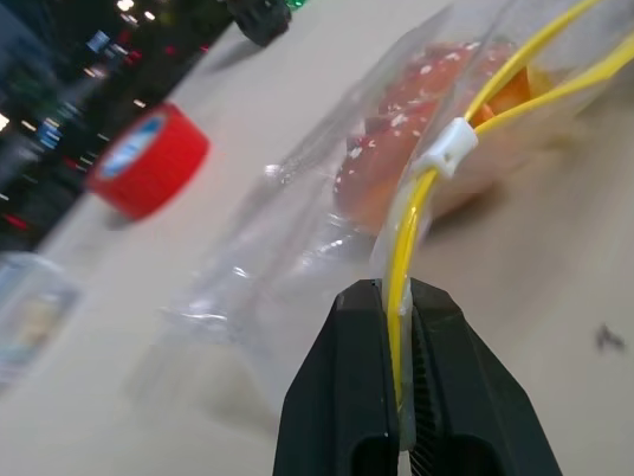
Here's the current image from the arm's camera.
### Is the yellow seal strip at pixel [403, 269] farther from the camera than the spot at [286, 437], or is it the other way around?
yellow seal strip at pixel [403, 269]

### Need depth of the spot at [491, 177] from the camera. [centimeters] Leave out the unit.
17.9

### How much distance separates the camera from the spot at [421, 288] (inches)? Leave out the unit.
3.3

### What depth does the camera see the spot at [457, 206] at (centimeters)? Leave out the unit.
18.7

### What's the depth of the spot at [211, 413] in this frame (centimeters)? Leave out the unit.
19.9

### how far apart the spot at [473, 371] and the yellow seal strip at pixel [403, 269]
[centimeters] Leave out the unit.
2.3

